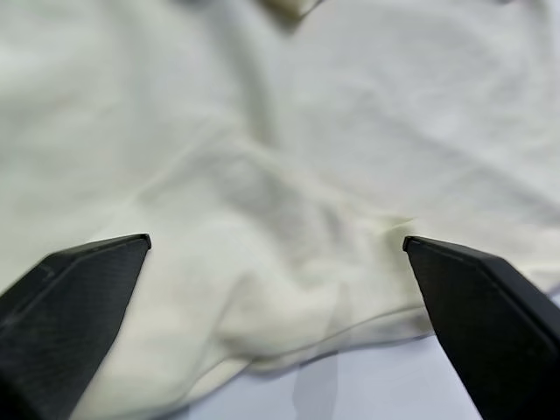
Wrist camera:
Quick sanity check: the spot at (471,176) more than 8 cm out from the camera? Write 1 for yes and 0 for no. 1
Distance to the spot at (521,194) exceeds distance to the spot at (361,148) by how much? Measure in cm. 4.9
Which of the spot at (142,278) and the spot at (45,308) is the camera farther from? spot at (142,278)
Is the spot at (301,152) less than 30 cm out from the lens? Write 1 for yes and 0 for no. 1
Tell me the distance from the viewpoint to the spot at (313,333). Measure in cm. 11.3
